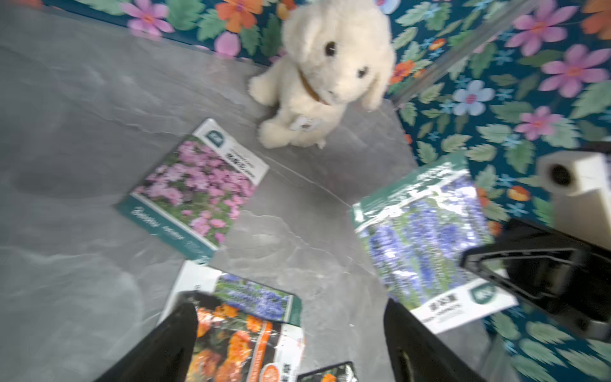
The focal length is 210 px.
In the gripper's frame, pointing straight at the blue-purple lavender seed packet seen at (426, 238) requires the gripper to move down.
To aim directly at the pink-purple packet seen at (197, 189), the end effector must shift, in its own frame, down.
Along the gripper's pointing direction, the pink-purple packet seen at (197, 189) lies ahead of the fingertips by 19.1 cm.
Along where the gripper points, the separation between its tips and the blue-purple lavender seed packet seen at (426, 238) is 10.1 cm.
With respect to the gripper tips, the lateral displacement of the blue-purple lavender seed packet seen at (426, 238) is 12.6 cm right.
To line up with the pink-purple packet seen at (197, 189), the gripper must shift left.
